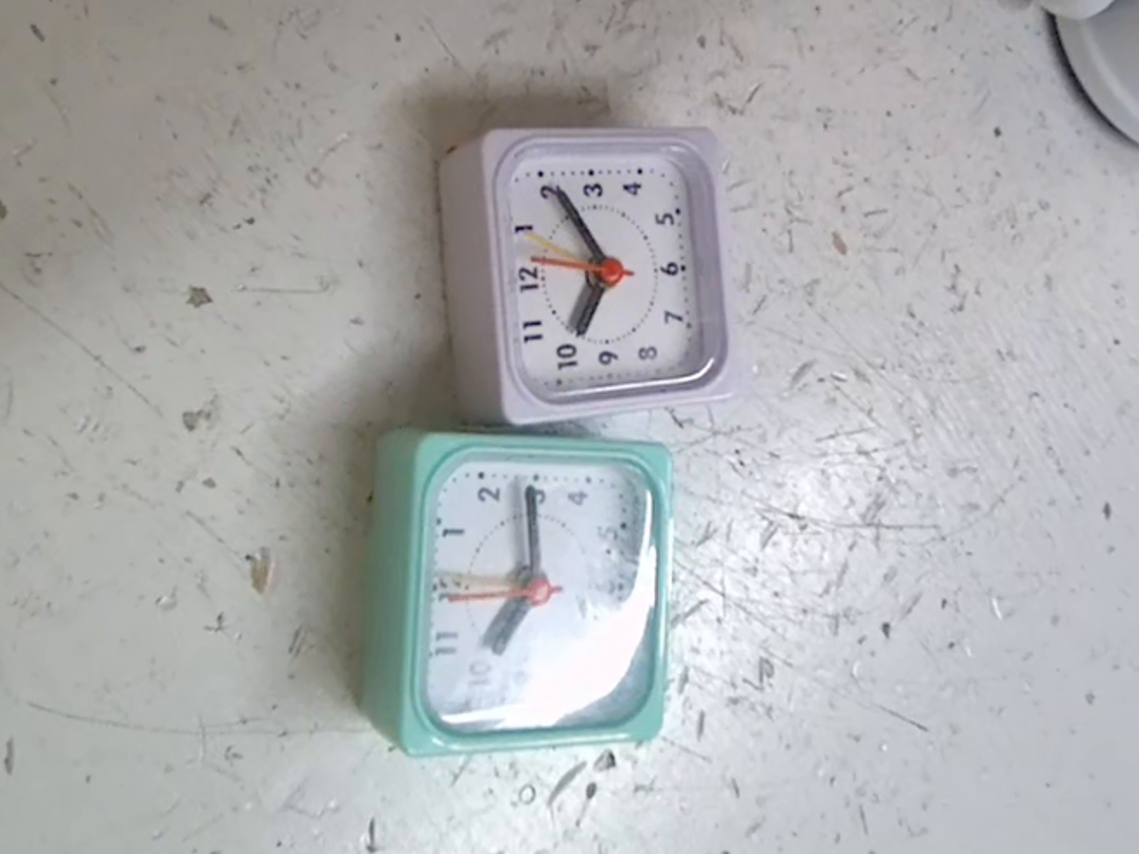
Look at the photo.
How wide is the glossy mint-green square clock, for grasping purposes (inches)? Leave out the unit. -> 2.5
Can you tell how far the glossy mint-green square clock is from the camera (inches)? Leave out the unit. -> 9.4
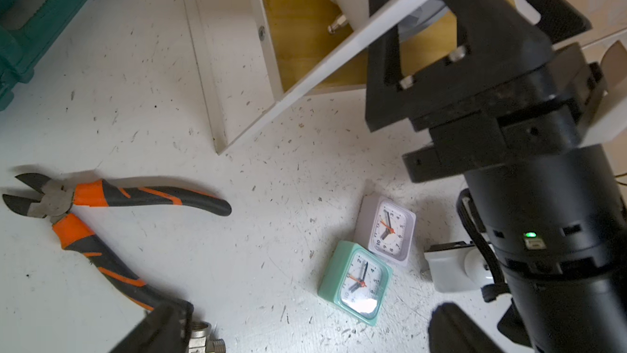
How wide is the mint-green square clock, for grasping purposes (inches)? Leave out the unit. -> 2.6
Can you tell how far the mint-green square clock is from the camera (inches)? Leave out the unit. -> 12.6
